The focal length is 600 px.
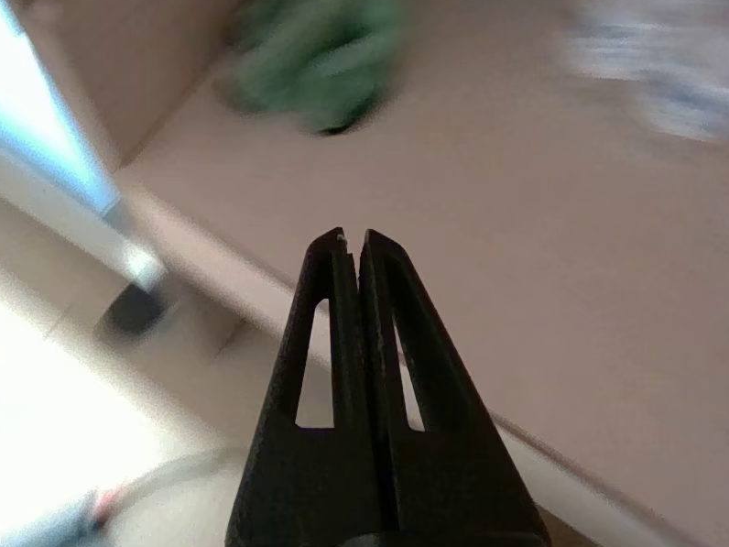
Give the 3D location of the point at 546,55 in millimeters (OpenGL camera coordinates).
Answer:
(133, 162, -456)

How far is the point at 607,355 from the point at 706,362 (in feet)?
0.211

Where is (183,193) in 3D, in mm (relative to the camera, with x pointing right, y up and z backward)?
(-122, 54, -390)

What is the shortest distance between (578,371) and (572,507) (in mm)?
96

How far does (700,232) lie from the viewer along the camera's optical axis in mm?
432

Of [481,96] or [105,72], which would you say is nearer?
[105,72]

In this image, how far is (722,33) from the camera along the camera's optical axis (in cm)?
36.2

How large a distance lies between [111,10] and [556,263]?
1.017 ft

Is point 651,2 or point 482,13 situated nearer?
point 651,2

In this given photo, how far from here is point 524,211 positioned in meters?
0.418

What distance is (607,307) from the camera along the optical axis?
407 millimetres

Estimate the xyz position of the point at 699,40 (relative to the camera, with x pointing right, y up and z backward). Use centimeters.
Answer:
(19.8, 13.9, -37.5)

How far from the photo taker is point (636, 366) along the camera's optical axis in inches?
15.69

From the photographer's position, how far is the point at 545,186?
0.426 m

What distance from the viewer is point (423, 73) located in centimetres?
43.9

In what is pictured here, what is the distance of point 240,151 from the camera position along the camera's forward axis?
404 mm

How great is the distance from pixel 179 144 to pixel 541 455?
0.310 meters

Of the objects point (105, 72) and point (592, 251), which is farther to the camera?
point (592, 251)

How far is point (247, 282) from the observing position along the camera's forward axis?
407 millimetres

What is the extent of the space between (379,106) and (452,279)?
0.135m

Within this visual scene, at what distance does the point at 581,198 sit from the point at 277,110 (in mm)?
219
